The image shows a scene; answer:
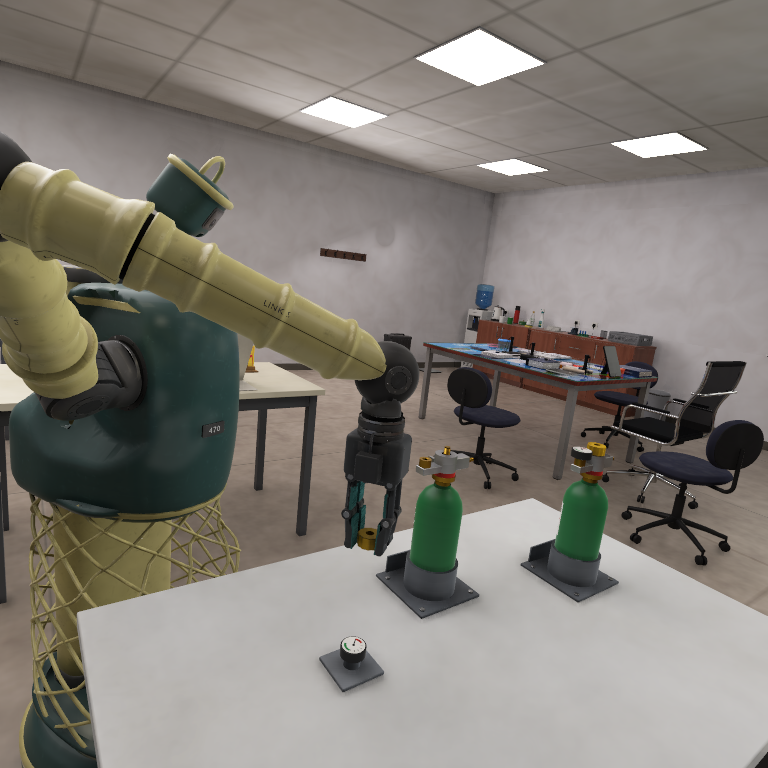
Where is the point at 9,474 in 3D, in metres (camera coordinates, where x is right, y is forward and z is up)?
(-2.114, 2.859, -0.511)

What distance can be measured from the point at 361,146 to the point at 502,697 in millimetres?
6237

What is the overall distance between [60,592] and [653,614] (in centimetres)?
131.6

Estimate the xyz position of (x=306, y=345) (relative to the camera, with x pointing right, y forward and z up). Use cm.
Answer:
(-9.0, 59.0, 4.5)

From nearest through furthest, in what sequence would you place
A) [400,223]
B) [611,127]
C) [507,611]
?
[507,611] < [611,127] < [400,223]

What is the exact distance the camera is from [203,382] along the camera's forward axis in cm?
106.1

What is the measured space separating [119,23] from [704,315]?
236.56 inches

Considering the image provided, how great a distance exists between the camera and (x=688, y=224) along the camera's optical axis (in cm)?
570.9

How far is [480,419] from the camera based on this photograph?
11.099 ft

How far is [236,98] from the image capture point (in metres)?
4.75

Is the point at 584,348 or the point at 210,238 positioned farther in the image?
the point at 584,348

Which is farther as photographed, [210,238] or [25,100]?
[210,238]

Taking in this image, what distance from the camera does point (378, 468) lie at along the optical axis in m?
0.65

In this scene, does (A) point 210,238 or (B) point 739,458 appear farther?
(A) point 210,238

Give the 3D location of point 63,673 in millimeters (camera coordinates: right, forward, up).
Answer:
(-800, 1264, -723)

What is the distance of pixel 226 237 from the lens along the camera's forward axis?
582.5cm

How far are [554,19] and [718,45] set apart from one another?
3.207 ft

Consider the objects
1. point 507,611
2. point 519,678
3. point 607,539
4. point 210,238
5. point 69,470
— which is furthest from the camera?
point 210,238

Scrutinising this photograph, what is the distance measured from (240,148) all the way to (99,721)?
6.07 meters

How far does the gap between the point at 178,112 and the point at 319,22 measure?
2.81m

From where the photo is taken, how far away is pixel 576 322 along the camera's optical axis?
22.527 feet

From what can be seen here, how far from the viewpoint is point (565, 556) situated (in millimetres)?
998

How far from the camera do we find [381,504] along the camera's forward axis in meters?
2.98
